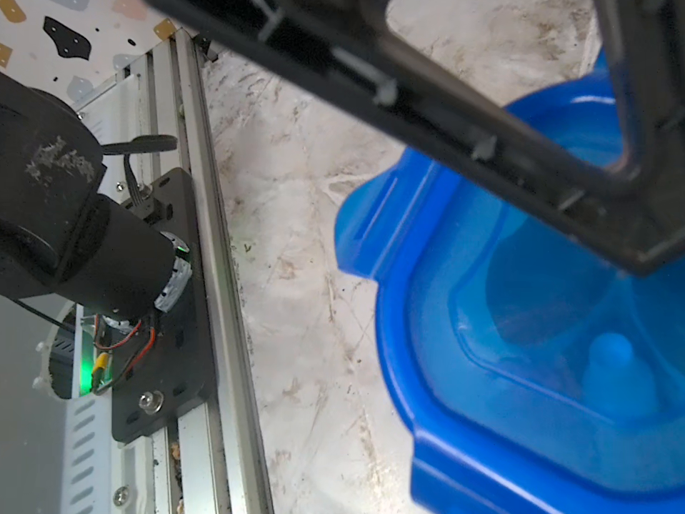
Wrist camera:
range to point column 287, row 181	14.6 inches
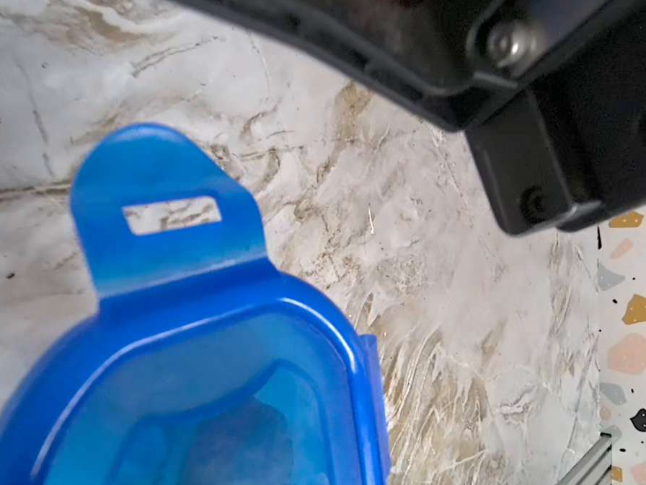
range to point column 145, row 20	9.1 inches
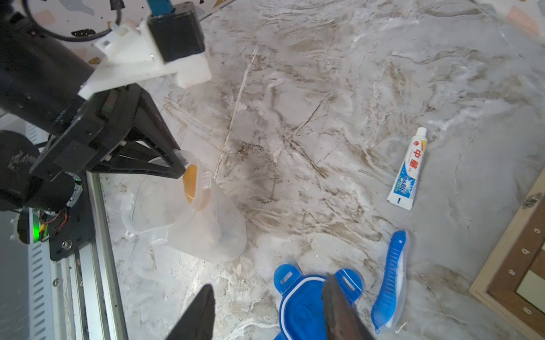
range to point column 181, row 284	12.6 inches
